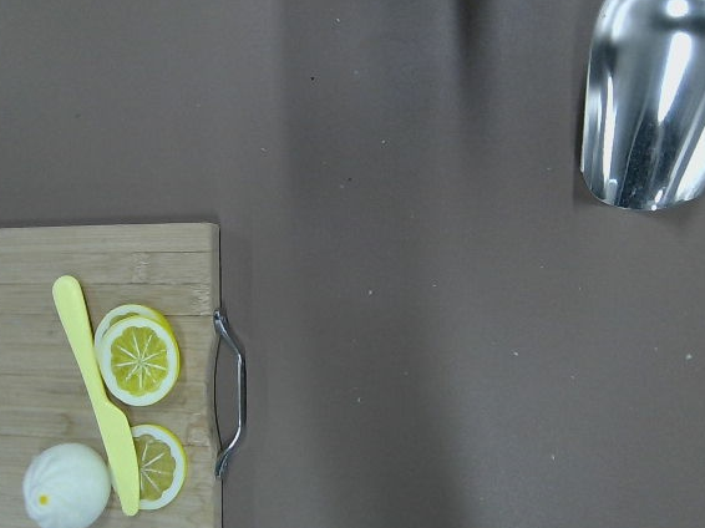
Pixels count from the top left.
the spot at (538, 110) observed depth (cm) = 37.7
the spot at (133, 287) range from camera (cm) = 40.5
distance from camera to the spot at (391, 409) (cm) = 39.0
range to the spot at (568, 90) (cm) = 37.4
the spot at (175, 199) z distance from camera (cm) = 41.9
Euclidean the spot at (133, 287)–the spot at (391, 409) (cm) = 20.0
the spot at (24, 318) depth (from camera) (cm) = 42.0
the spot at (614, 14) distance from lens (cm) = 33.9
